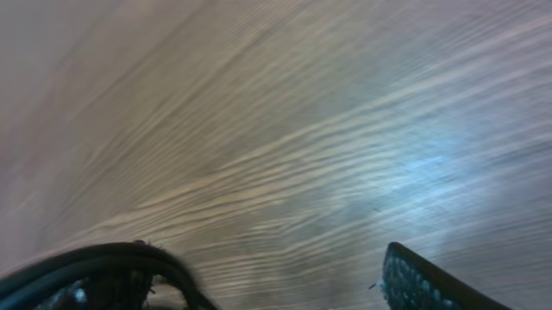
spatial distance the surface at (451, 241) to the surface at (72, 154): 0.543m
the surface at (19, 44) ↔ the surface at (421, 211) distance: 0.722m
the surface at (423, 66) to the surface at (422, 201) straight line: 0.095m
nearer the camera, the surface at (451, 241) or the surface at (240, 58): the surface at (451, 241)
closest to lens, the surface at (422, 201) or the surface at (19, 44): the surface at (422, 201)
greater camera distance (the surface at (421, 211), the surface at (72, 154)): the surface at (72, 154)
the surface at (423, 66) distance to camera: 0.197m
